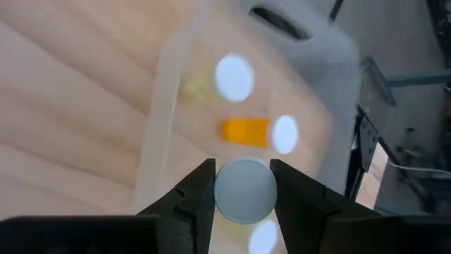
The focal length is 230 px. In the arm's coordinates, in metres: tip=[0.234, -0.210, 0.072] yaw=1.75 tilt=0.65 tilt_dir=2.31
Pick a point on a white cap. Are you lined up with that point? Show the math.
White cap: pixel (245, 190)
Going straight down, the gripper lands at: (176, 148)
Error right in the image ≈ -0.010 m (as if seen from straight overhead; perspective puts the point's pixel right of the landing spot)
Error up in the image ≈ -0.005 m
Image right, in the arm's axes = (cos(yaw), sin(yaw)) = (cos(1.75), sin(1.75)) = (-0.178, 0.984)
Image up, in the arm's axes = (-sin(yaw), cos(yaw)) = (-0.984, -0.178)
Move = error right × image right + error up × image up = -0.010 × (-0.178, 0.984) + (-0.005) × (-0.984, -0.178) = (0.007, -0.009) m
Target = tip + move = (0.234, -0.210) + (0.007, -0.009) = (0.241, -0.219) m
Distance to move = √(0.007² + (-0.009)²) = 0.011 m
Lined up (within 0.02 m)? 0.011 < 0.02, so yes
